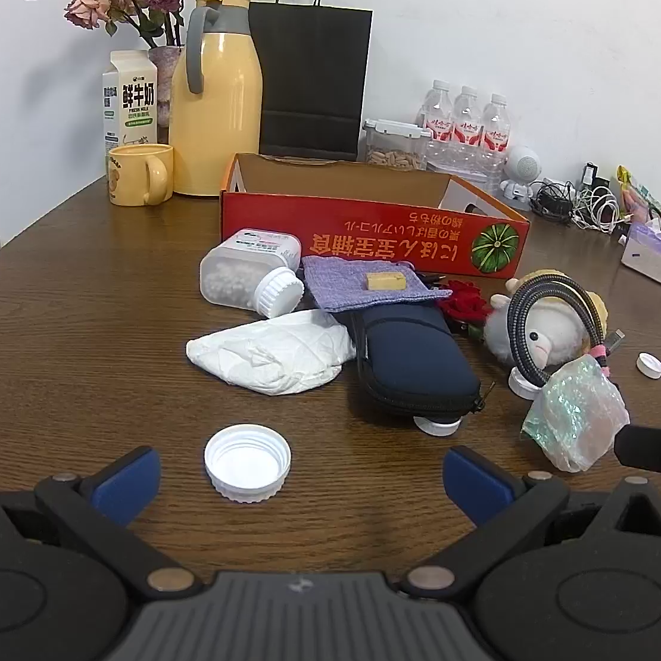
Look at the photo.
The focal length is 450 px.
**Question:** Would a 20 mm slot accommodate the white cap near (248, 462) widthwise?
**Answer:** no

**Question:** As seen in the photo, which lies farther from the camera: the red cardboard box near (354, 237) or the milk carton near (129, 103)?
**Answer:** The milk carton sits farther back.

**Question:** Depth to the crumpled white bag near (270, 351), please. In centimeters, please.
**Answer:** Roughly 28.5 cm.

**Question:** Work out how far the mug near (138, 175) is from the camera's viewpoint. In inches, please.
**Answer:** 21.6 in or so.

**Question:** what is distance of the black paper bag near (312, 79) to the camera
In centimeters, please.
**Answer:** Close to 66.4 cm.

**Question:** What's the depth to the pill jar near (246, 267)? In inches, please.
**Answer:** Depth: 13.0 in.

